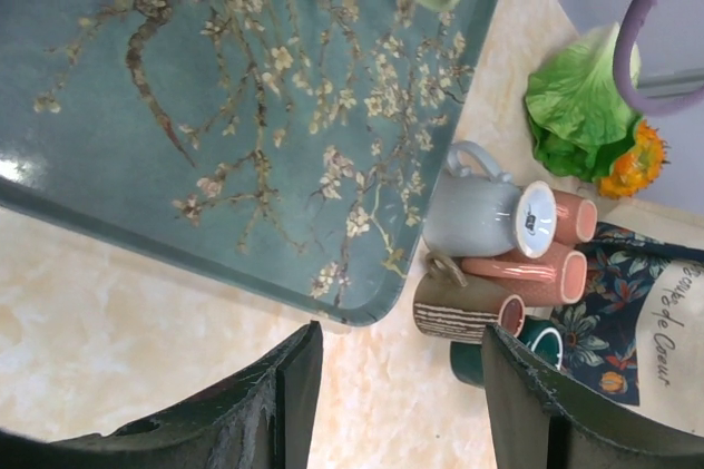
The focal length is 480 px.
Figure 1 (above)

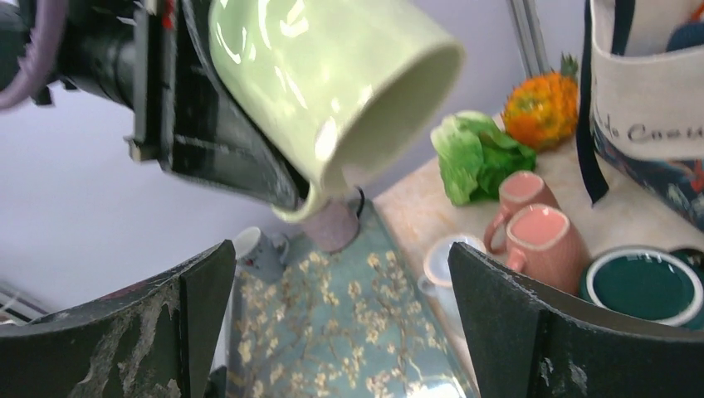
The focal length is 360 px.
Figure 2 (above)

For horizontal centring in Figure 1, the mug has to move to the left.
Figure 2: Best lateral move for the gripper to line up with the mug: right.
